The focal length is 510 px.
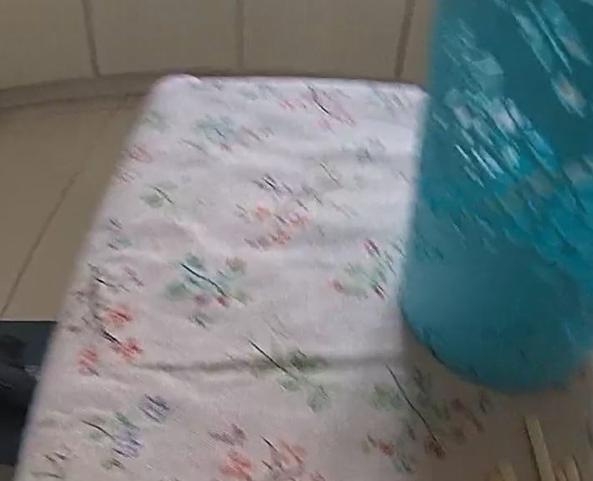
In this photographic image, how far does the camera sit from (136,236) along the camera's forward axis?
0.251 meters

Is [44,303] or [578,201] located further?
[44,303]

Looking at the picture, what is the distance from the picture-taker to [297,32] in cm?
112.8

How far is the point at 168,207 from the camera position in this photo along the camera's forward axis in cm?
26.7

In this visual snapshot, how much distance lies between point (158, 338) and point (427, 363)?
0.374 feet

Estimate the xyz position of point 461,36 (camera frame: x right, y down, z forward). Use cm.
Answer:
(4.4, -6.0, 13.2)

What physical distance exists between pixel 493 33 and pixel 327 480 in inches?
6.00

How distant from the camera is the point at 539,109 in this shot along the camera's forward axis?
0.120 m

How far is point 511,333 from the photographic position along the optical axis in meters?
0.172

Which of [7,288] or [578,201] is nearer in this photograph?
[578,201]

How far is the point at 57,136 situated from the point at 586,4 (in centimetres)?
124.5

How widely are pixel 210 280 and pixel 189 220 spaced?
4.4 centimetres

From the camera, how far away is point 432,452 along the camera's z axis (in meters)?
0.175

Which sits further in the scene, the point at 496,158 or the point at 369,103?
the point at 369,103

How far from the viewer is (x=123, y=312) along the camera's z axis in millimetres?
215

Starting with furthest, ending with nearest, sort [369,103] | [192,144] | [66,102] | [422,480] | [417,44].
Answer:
[66,102] > [417,44] > [369,103] > [192,144] > [422,480]

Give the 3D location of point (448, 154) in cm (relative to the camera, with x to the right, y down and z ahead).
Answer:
(4.7, -2.8, 15.7)

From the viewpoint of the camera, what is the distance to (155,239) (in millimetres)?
249

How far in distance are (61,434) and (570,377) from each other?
216mm

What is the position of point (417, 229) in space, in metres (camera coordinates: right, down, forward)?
(0.046, -0.005, 0.193)

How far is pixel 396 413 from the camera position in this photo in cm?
18.7

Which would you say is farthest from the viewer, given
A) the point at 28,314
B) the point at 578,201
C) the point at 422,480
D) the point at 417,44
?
the point at 417,44

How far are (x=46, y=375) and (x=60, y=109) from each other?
124.6cm
